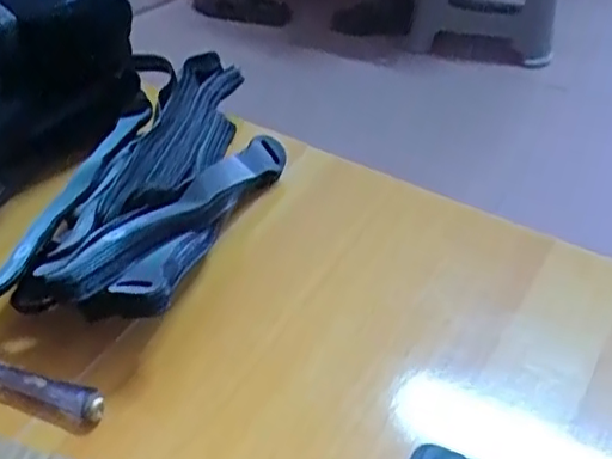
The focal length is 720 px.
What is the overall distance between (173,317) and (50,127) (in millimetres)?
188

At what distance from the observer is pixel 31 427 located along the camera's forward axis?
0.359 m

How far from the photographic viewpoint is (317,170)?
1.616 ft

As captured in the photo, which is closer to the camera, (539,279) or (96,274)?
(96,274)

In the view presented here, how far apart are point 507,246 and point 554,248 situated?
1.07 inches

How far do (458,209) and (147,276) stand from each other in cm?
20.7

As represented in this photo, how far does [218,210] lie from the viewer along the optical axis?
1.413ft

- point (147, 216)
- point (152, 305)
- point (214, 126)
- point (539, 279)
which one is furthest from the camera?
point (214, 126)

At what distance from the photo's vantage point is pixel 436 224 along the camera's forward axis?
1.530ft

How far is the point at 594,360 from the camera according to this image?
0.428 m

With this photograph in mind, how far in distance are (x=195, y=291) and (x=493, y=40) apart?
1.015m

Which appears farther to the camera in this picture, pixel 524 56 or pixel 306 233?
pixel 524 56

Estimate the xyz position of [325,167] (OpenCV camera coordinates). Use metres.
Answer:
(0.013, -0.042, 0.491)

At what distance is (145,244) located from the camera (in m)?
0.384

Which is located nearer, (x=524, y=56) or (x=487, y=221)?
(x=487, y=221)

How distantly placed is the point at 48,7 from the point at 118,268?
22.2cm

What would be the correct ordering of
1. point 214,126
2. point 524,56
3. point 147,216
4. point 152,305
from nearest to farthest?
point 152,305
point 147,216
point 214,126
point 524,56

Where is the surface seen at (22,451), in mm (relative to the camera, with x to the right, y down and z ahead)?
(-136, 106, 339)

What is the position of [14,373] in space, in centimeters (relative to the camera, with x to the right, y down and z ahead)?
(-15.1, 7.5, 36.7)

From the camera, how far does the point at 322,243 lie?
475 millimetres

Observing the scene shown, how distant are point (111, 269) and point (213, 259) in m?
0.099

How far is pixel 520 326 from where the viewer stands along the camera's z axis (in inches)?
17.21

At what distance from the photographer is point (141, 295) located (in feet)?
1.158
